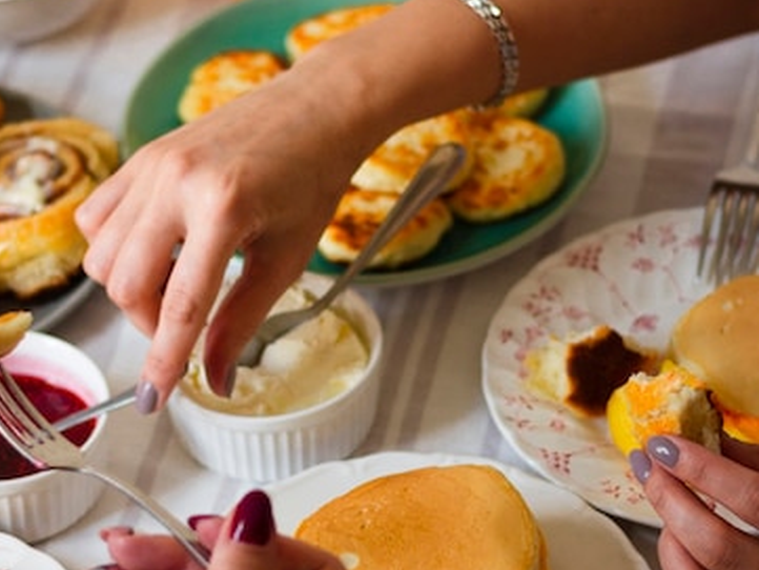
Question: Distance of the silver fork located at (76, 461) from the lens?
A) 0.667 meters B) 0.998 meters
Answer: B

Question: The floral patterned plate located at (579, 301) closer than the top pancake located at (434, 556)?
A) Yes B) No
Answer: B

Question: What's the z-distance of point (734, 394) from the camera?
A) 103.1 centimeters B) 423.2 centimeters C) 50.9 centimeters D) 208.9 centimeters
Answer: A

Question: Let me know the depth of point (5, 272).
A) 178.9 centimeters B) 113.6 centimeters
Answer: B

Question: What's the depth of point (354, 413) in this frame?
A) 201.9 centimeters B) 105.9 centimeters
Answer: B

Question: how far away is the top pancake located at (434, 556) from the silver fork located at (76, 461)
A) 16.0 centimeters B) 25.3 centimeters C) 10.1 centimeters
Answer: A

